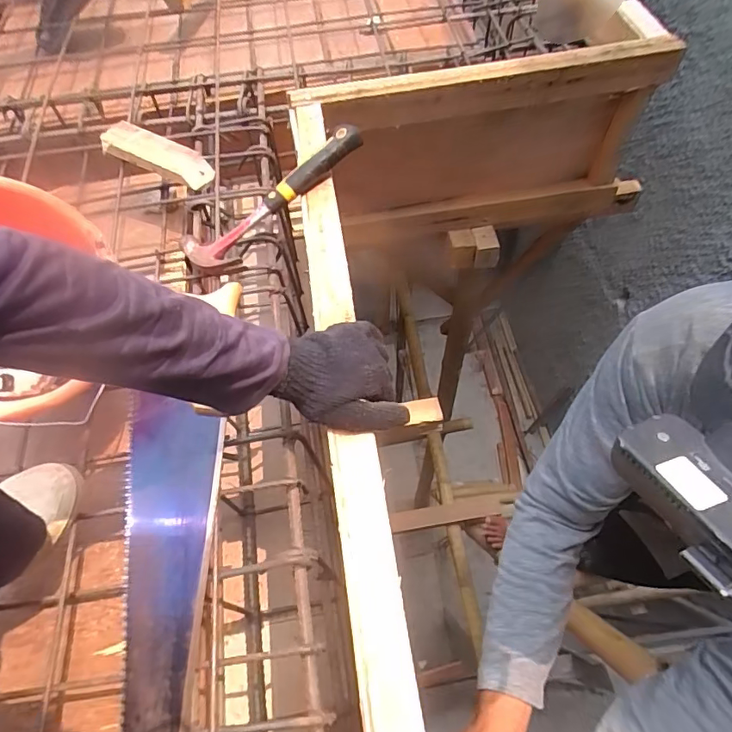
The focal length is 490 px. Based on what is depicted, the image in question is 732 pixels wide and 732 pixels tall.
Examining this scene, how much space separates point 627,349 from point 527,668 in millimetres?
317

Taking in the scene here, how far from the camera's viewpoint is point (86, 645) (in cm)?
51.5

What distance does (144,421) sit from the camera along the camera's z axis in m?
0.54

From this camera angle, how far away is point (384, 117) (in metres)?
0.83

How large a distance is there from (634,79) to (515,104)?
0.759 ft

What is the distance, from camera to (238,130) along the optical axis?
2.889 feet

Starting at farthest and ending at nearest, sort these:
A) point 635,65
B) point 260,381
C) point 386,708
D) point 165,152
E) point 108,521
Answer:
point 635,65, point 165,152, point 108,521, point 260,381, point 386,708

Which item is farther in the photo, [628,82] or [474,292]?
[474,292]

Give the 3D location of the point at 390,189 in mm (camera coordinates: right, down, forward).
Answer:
(50, -362, 1010)

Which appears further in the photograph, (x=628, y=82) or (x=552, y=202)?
(x=552, y=202)

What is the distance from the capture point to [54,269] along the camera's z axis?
293mm

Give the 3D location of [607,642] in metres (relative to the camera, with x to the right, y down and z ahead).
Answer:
(0.406, 0.464, 0.830)

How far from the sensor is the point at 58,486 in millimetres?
491

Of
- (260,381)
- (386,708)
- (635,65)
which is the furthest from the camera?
(635,65)

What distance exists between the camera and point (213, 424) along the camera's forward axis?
521mm

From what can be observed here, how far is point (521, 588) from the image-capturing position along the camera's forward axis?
1.671 ft

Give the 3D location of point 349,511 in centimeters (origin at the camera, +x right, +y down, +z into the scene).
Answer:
(-1.5, 13.1, 44.4)

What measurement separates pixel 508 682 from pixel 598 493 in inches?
7.91

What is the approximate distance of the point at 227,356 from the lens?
400mm

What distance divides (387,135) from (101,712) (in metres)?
0.88

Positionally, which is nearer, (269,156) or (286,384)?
(286,384)

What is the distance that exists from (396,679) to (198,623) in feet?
0.60

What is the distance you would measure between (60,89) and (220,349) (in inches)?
43.83
